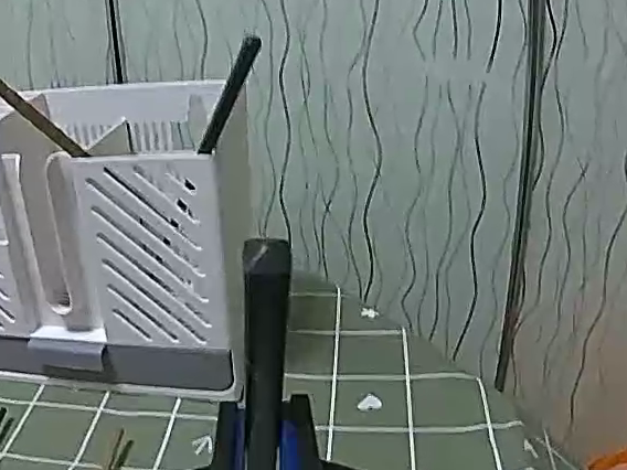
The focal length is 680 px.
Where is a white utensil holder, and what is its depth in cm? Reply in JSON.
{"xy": [31, 259], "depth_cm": 40.3}
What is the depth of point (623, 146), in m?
0.562
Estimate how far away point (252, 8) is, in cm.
65.6
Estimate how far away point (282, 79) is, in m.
0.680
